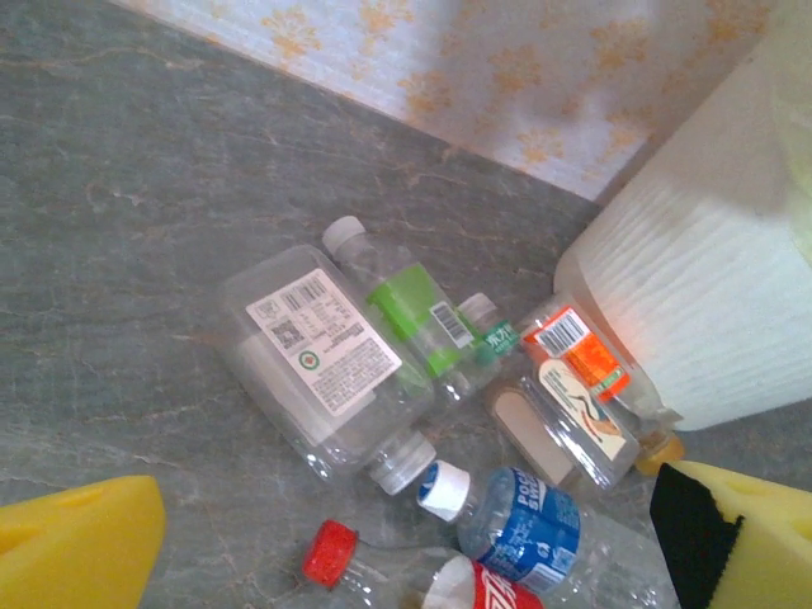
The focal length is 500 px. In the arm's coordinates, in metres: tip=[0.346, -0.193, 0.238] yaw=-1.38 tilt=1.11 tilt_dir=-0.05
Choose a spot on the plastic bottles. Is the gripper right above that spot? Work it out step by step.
Plastic bottles: at (419, 406)
Where the gripper would land: (230, 590)
Error right in the picture ≈ 0.088 m
Error up in the picture ≈ 0.099 m
Picture right, in the arm's axes = (cos(yaw), sin(yaw)) = (cos(-1.38), sin(-1.38)) = (0.190, -0.982)
Picture up, in the arm's axes = (-sin(yaw), cos(yaw)) = (0.982, 0.190)
Move = error right · picture right + error up · picture up = 0.088 · (0.190, -0.982) + 0.099 · (0.982, 0.190) = (0.114, -0.068) m
Target = tip + move = (0.346, -0.193) + (0.114, -0.068) = (0.460, -0.261) m
Length of the move = √(0.114² + (-0.068)²) = 0.133 m
Lined up (within 0.02 m)? 0.133 ≥ 0.02, so no
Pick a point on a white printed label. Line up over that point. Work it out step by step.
White printed label: at (316, 363)
Where the gripper would land: (230, 590)
Error right in the picture ≈ 0.022 m
Error up in the picture ≈ 0.115 m
Picture right, in the arm's axes = (cos(yaw), sin(yaw)) = (cos(-1.38), sin(-1.38)) = (0.190, -0.982)
Picture up, in the arm's axes = (-sin(yaw), cos(yaw)) = (0.982, 0.190)
Move = error right · picture right + error up · picture up = 0.022 · (0.190, -0.982) + 0.115 · (0.982, 0.190) = (0.117, 0.000) m
Target = tip + move = (0.346, -0.193) + (0.117, 0.000) = (0.463, -0.193) m
Length of the move = √(0.117² + 0.000²) = 0.117 m
Lined up before moving (within 0.02 m)? 0.117 ≥ 0.02, so no
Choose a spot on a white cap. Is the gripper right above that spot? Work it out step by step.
White cap: at (444, 491)
Where the gripper would land: (230, 590)
Error right in the picture ≈ 0.106 m
Error up in the picture ≈ 0.051 m
Picture right, in the arm's axes = (cos(yaw), sin(yaw)) = (cos(-1.38), sin(-1.38)) = (0.190, -0.982)
Picture up, in the arm's axes = (-sin(yaw), cos(yaw)) = (0.982, 0.190)
Move = error right · picture right + error up · picture up = 0.106 · (0.190, -0.982) + 0.051 · (0.982, 0.190) = (0.070, -0.094) m
Target = tip + move = (0.346, -0.193) + (0.070, -0.094) = (0.416, -0.287) m
Length of the move = √(0.070² + (-0.094)²) = 0.117 m
Lined up (within 0.02 m)? 0.117 ≥ 0.02, so no
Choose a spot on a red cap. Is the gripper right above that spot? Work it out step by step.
Red cap: at (331, 553)
Where the gripper would land: (230, 590)
Error right in the picture ≈ 0.041 m
Error up in the picture ≈ 0.014 m
Picture right, in the arm's axes = (cos(yaw), sin(yaw)) = (cos(-1.38), sin(-1.38)) = (0.190, -0.982)
Picture up, in the arm's axes = (-sin(yaw), cos(yaw)) = (0.982, 0.190)
Move = error right · picture right + error up · picture up = 0.041 · (0.190, -0.982) + 0.014 · (0.982, 0.190) = (0.022, -0.038) m
Target = tip + move = (0.346, -0.193) + (0.022, -0.038) = (0.368, -0.231) m
Length of the move = √(0.022² + (-0.038)²) = 0.044 m
Lined up (within 0.02 m)? 0.044 ≥ 0.02, so no
